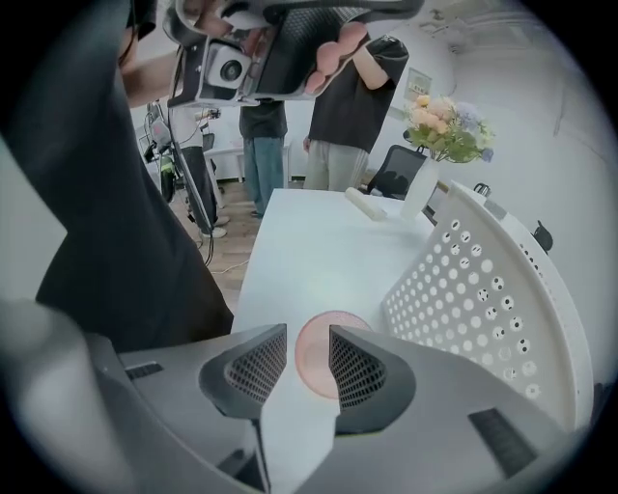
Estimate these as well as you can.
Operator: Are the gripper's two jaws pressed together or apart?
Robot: The two jaws are apart, with a gap between them.
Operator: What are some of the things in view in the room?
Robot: A table, a basket, flowers in a vase, a chair and people.
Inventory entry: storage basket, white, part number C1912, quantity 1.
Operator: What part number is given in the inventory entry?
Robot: C1912
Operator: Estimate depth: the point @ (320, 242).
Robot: Approximately 34.6 cm
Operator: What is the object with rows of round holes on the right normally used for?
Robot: It is normally used for holding or carrying things such as laundry.
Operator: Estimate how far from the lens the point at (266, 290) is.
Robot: Approximately 25.6 cm
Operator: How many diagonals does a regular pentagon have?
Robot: A regular pentagon has five diagonals.
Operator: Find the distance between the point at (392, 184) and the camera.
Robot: Approximately 119.9 cm
